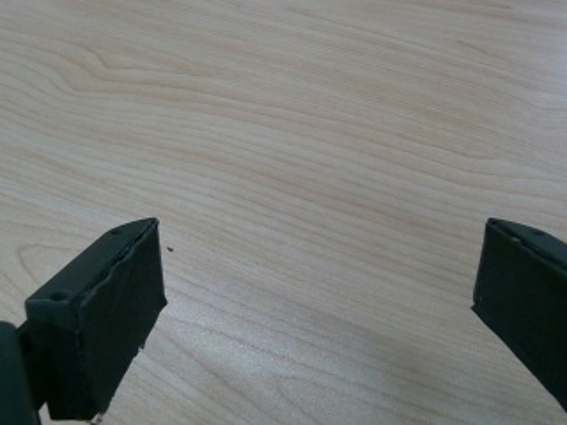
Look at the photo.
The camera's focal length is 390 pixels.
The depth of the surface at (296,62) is 22.7 cm.
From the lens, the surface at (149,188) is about 17.4 cm away.
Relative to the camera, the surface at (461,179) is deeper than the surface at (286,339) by 3.9 cm.
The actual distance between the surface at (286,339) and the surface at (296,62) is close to 16.3 cm.
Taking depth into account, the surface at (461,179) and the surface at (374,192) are 4.0 cm apart.
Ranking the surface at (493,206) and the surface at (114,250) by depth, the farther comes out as the surface at (493,206).
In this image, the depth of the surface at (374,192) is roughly 16.8 cm.
